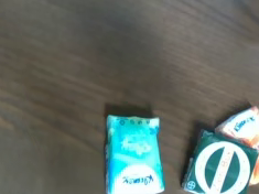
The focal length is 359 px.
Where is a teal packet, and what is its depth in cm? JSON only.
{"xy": [133, 154], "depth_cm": 33.1}
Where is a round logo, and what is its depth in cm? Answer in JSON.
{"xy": [221, 168], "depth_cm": 35.8}
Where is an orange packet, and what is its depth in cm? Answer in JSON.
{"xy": [247, 131], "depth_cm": 38.8}
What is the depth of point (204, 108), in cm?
40.8
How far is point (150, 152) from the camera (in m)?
0.337
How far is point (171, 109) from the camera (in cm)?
39.3
